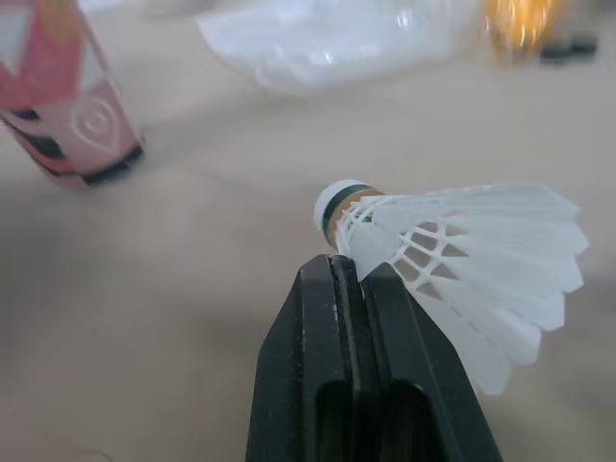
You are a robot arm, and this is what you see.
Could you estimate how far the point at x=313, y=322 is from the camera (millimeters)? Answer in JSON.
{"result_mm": 64}

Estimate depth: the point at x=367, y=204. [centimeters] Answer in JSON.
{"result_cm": 11.6}

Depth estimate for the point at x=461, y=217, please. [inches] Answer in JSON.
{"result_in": 4.7}

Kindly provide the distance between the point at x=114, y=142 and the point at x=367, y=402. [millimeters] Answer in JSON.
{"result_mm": 238}

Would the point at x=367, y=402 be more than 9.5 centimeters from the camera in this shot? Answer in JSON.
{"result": false}

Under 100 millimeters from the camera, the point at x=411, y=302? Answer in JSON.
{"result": true}

